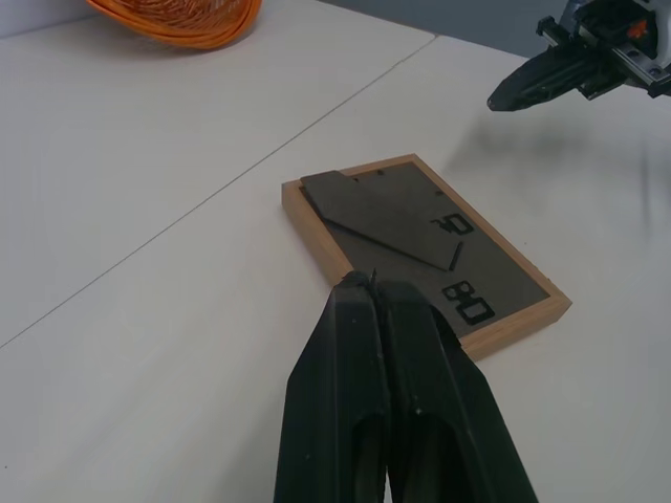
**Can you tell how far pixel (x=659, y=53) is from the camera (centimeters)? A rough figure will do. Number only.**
25

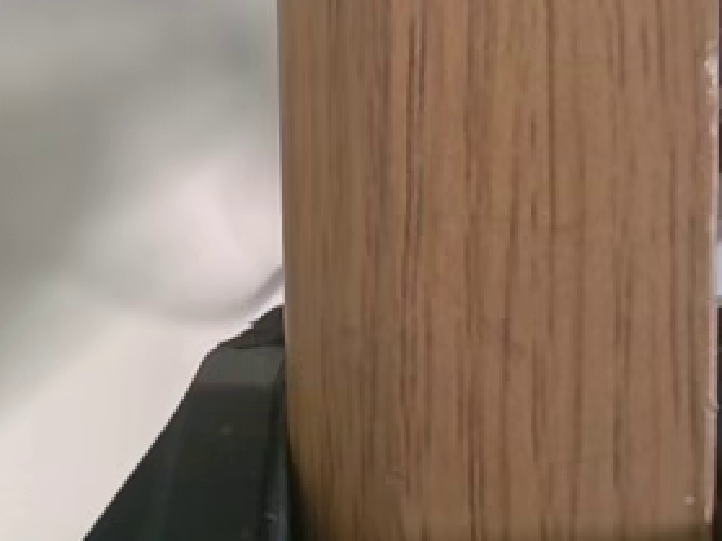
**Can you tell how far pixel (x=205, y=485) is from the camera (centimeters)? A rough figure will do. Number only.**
7

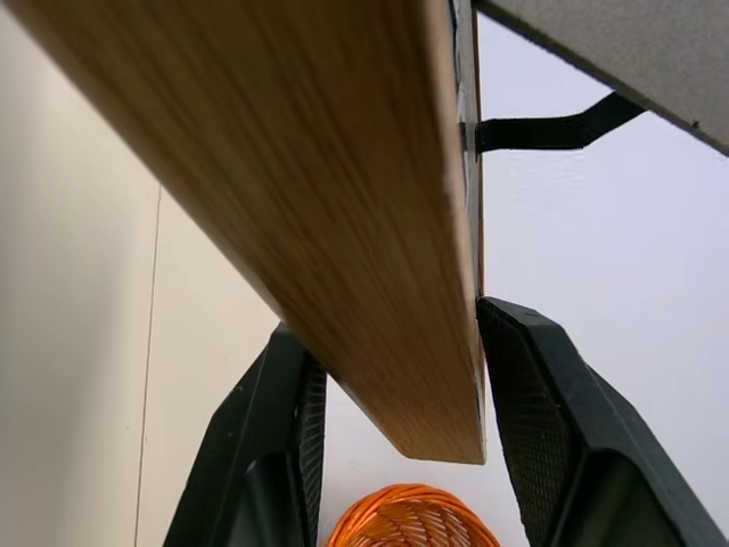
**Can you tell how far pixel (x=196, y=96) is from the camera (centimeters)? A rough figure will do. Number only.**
4

